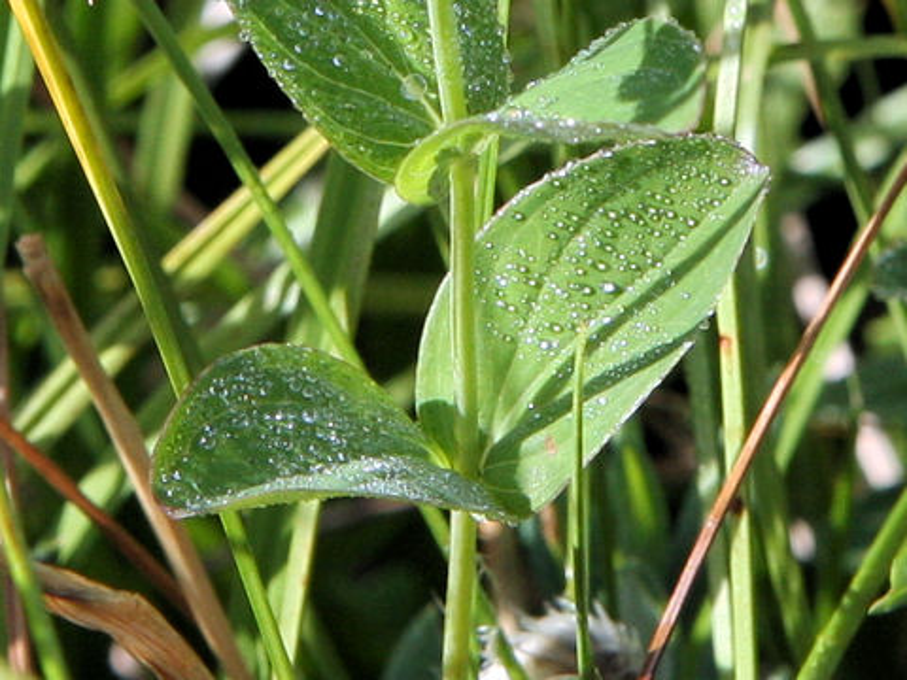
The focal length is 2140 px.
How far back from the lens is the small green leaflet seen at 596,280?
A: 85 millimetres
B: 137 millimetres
B: 137 millimetres
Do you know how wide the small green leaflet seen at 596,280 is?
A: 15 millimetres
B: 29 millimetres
A: 15 millimetres
